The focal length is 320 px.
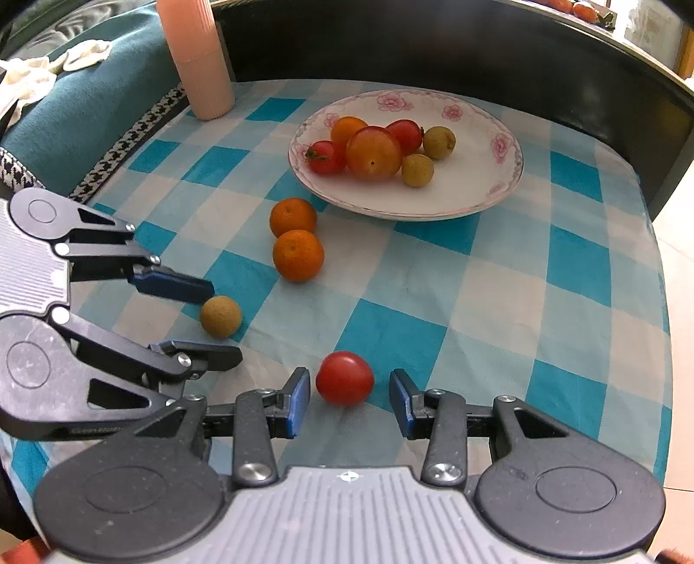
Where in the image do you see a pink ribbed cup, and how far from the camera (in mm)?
(200,57), 259 mm

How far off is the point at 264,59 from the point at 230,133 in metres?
0.15

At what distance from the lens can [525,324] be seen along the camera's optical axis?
6.94 inches

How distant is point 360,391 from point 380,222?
0.13 meters

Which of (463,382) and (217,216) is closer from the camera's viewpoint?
(463,382)

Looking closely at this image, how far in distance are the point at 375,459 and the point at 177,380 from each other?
104 millimetres

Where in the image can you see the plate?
(477,191)

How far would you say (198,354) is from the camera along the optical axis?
0.15 metres

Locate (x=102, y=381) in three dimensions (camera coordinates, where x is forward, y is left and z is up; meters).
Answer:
(0.091, 0.089, -0.029)

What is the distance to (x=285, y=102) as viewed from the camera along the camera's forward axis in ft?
1.11

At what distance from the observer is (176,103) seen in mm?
345

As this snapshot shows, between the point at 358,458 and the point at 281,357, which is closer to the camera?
the point at 358,458

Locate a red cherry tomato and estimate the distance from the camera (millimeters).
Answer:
[345,378], 136 millimeters

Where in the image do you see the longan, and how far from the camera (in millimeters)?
(220, 317), 179 millimeters

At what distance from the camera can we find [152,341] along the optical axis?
0.20m

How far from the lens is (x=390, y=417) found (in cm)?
16.2

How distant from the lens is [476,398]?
0.16m

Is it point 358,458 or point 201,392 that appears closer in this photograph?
point 358,458

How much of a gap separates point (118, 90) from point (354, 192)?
12.93 inches

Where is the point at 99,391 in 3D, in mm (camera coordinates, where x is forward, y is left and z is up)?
(91, 91, -33)

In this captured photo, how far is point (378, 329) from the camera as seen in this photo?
0.616 feet
